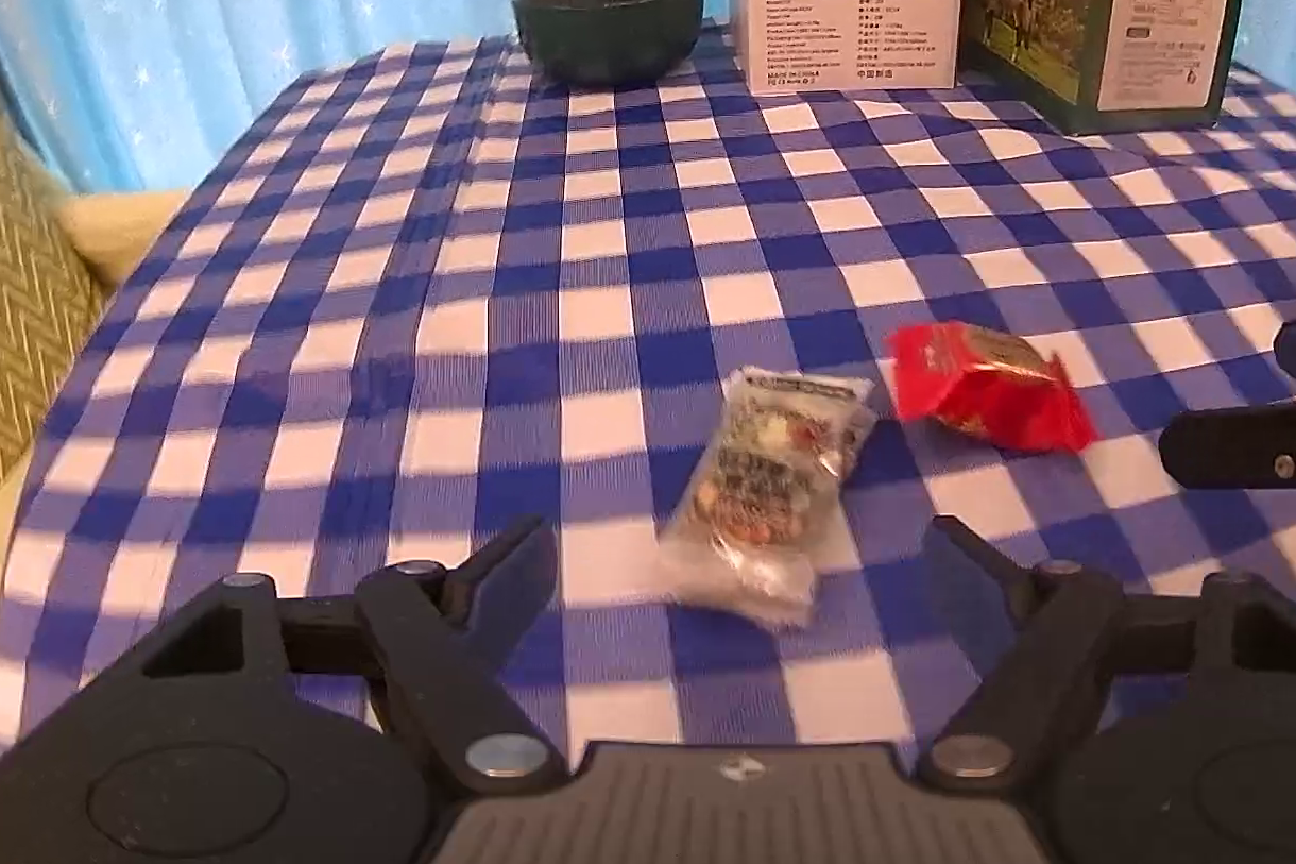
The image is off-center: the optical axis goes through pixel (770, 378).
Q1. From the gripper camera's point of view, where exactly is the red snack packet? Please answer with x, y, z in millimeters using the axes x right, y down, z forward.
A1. (75, 15, 234)

